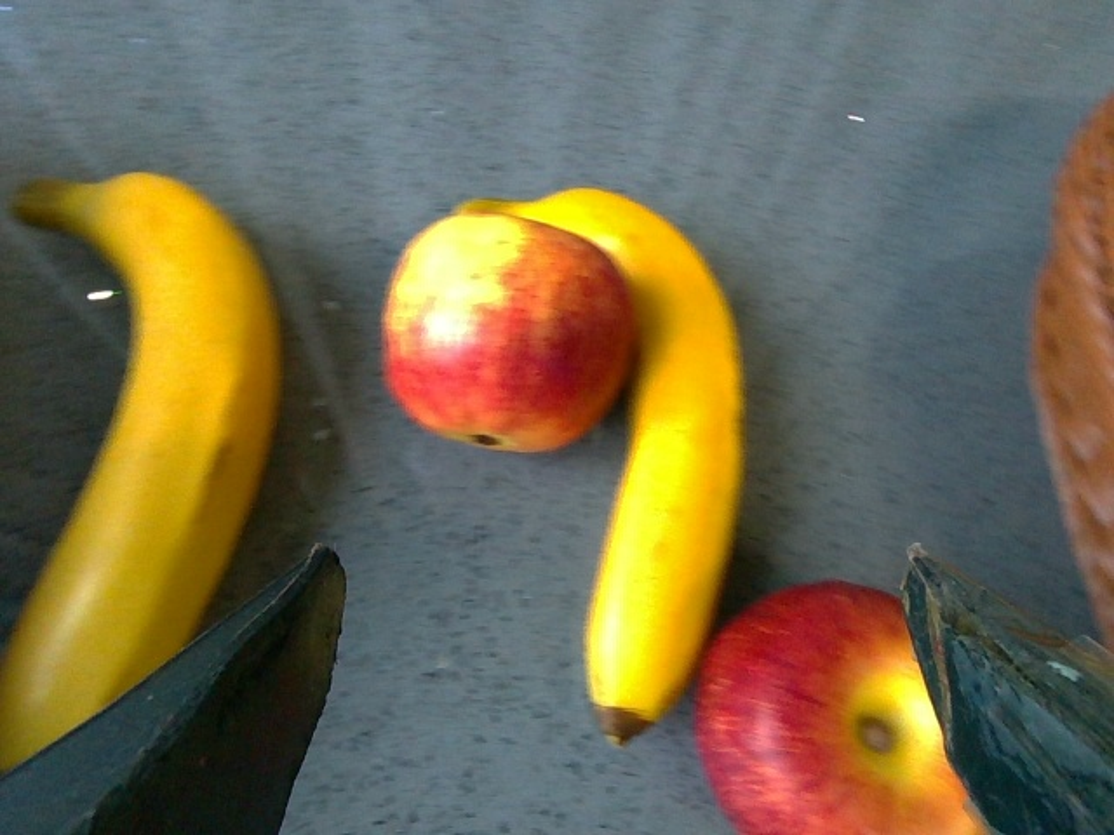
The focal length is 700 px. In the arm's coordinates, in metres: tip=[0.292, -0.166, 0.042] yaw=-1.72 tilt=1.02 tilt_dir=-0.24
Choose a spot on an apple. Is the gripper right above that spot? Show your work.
Apple: pixel (509, 313)
Where the gripper would land: (512, 686)
Gap right in the picture ≈ -0.014 m
Gap up in the picture ≈ 0.082 m
Picture right, in the arm's axes = (cos(yaw), sin(yaw)) = (cos(-1.72), sin(-1.72)) = (-0.149, -0.989)
Picture up, in the arm's axes = (-sin(yaw), cos(yaw)) = (0.989, -0.149)
Move = gap right · picture right + gap up · picture up = -0.014 · (-0.149, -0.989) + 0.082 · (0.989, -0.149) = (0.083, 0.002) m
New position = tip + move = (0.292, -0.166) + (0.083, 0.002) = (0.375, -0.164) m
Distance to move = √(0.083² + 0.002²) = 0.083 m
Lined up (within 0.02 m)? 0.083 ≥ 0.02, so no
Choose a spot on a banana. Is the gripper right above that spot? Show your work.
Banana: pixel (133, 569)
Where the gripper would land: (512, 686)
Gap right in the picture ≈ -0.103 m
Gap up in the picture ≈ 0.020 m
Picture right, in the arm's axes = (cos(yaw), sin(yaw)) = (cos(-1.72), sin(-1.72)) = (-0.149, -0.989)
Picture up, in the arm's axes = (-sin(yaw), cos(yaw)) = (0.989, -0.149)
Move = gap right · picture right + gap up · picture up = -0.103 · (-0.149, -0.989) + 0.020 · (0.989, -0.149) = (0.035, 0.099) m
New position = tip + move = (0.292, -0.166) + (0.035, 0.099) = (0.327, -0.067) m
Distance to move = √(0.035² + 0.099²) = 0.105 m
Lined up (within 0.02 m)? 0.105 ≥ 0.02, so no
